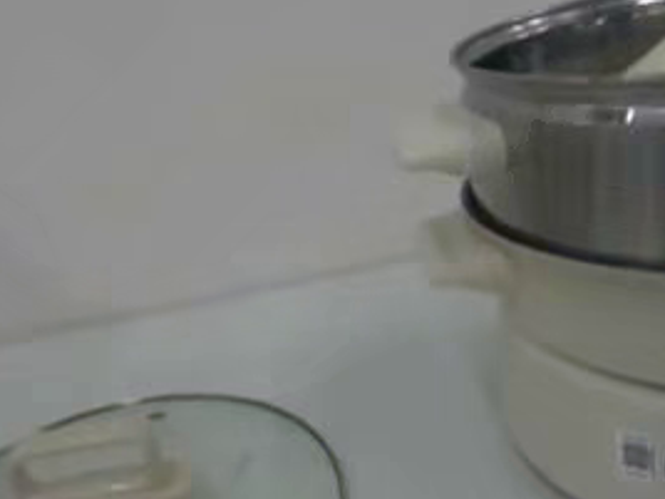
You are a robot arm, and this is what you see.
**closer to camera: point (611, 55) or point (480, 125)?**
Point (480, 125)

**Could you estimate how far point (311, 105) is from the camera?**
27.8 inches

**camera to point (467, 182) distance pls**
17.2 inches

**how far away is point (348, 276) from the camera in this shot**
29.0 inches

